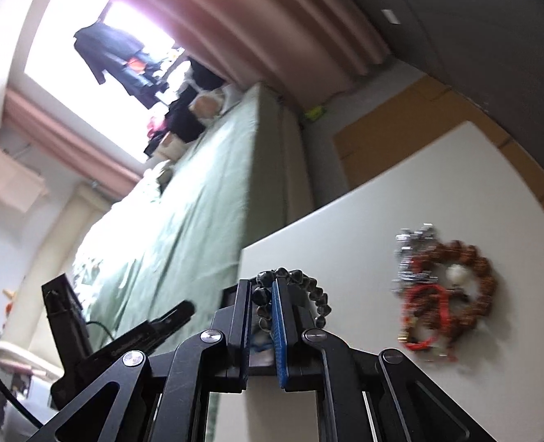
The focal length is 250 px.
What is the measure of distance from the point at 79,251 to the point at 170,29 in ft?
4.65

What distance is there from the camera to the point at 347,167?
1.08 m

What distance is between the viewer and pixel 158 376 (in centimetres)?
6.2

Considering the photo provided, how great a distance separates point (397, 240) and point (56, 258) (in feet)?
7.93

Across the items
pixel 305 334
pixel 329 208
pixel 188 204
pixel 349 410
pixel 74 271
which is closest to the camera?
pixel 349 410

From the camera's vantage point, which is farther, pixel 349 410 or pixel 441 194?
pixel 441 194

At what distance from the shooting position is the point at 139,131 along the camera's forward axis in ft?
6.51

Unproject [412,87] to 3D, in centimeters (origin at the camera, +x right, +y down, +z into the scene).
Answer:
(72.0, -67.5, 101.4)

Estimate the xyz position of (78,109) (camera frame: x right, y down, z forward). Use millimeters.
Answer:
(-1640, -972, 1541)

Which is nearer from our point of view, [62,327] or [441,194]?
[62,327]

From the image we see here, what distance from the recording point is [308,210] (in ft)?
2.87

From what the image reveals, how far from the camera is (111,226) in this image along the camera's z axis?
4.020 feet

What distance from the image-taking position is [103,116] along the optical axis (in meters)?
1.73

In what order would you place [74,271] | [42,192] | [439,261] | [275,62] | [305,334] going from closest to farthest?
[305,334] < [439,261] < [74,271] < [275,62] < [42,192]

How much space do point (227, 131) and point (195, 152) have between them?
42.2cm

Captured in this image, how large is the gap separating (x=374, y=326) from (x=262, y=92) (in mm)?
1319

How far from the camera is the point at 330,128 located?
137.4 centimetres

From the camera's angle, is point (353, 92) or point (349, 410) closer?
point (349, 410)

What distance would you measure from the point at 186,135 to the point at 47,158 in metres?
1.53

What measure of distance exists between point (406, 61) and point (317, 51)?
535mm

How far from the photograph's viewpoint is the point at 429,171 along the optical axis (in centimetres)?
26.3

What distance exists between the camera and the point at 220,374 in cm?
6.7

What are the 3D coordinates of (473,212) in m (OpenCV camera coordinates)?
(0.204, -0.009, 0.197)
